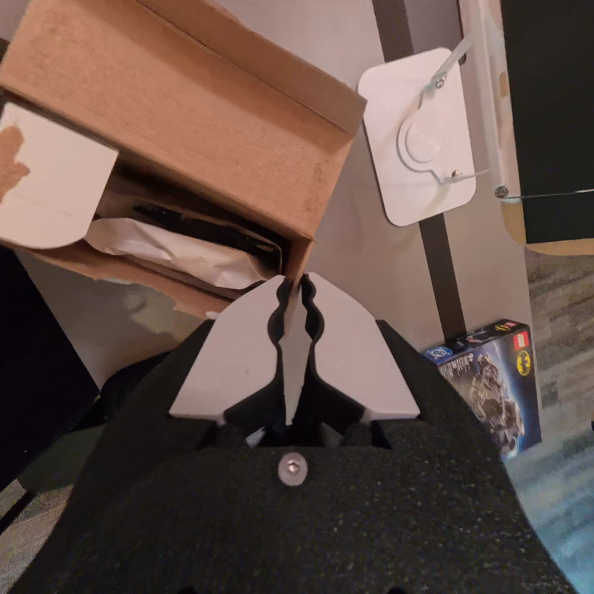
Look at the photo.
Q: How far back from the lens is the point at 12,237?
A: 10.0 centimeters
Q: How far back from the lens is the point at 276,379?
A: 7.2 centimeters
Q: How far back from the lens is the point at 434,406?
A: 6.5 centimeters
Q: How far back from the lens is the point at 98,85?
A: 9.8 centimeters
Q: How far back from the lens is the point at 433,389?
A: 6.9 centimeters
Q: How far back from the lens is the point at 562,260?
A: 133.9 centimeters
